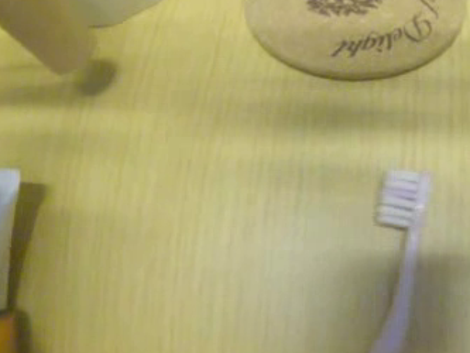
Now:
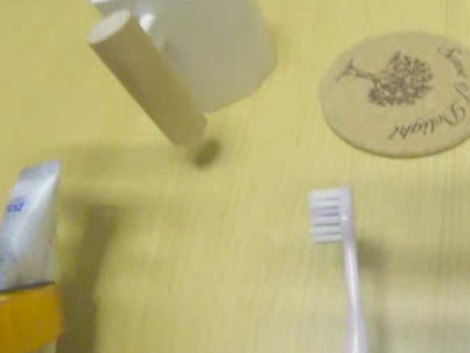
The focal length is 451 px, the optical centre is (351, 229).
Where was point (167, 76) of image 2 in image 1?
out of view
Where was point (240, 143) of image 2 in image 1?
[142, 64]
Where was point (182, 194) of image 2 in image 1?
[70, 129]
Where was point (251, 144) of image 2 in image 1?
[156, 65]
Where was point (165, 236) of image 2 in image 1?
[60, 185]
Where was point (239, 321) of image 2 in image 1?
[153, 290]
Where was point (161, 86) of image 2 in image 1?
out of view
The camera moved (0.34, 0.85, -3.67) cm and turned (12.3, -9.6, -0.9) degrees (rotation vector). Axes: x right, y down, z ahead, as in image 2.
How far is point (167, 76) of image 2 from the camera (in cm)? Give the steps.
In image 1: out of view, so can't triangulate
Depth by eye ≈ 14.9 cm
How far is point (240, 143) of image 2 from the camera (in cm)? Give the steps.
In image 1: (142, 64)
Lens distortion: too large to triangulate
Depth by eye ≈ 20.4 cm
